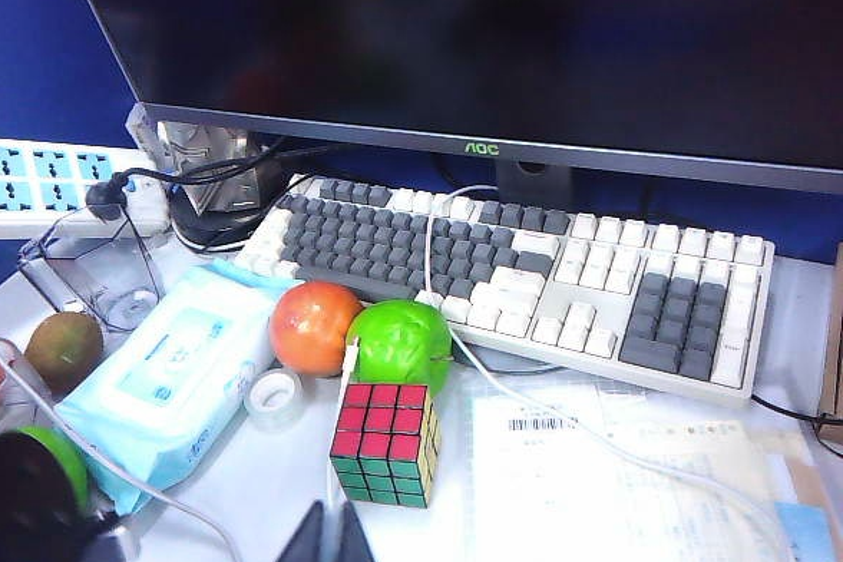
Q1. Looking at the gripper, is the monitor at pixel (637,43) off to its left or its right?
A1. right

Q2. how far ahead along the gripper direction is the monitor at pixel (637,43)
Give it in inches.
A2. 11.5 inches

